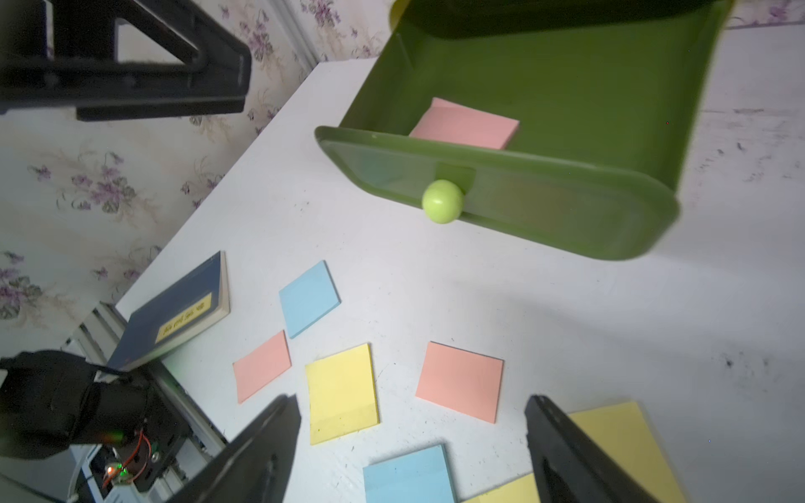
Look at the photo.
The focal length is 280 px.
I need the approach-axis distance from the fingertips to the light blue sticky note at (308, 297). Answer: 253 millimeters.
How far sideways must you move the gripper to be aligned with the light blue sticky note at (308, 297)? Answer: Left by 134 millimeters.
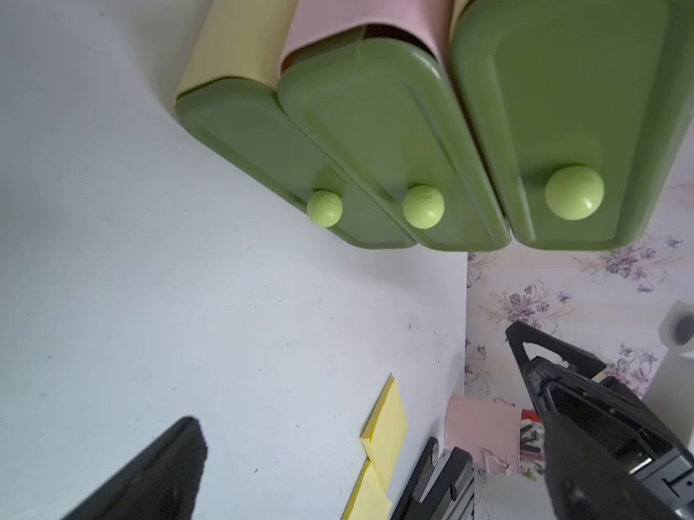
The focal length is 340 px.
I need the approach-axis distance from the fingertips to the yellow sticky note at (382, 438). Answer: 177 millimeters.
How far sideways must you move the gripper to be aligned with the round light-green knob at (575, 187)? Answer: Right by 83 millimeters.
